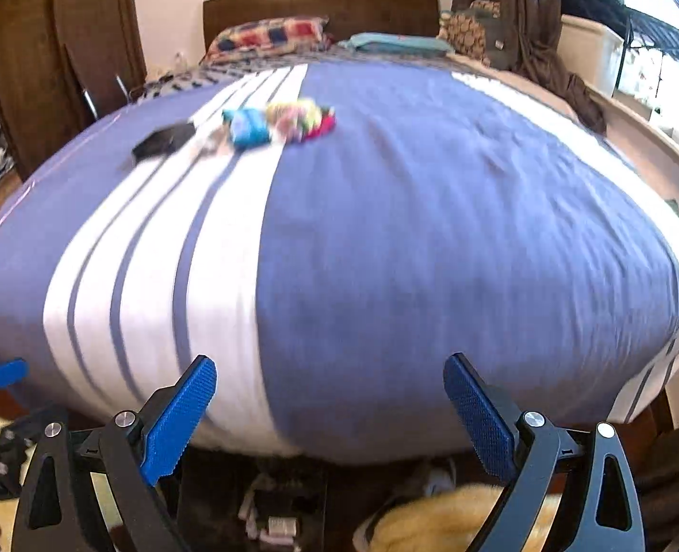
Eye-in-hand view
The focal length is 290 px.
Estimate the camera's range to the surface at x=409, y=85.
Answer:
51.4 centimeters
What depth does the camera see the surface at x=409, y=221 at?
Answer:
17.9 centimeters
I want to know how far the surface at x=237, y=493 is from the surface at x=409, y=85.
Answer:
89.0 centimeters
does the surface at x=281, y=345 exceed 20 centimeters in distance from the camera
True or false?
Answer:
false
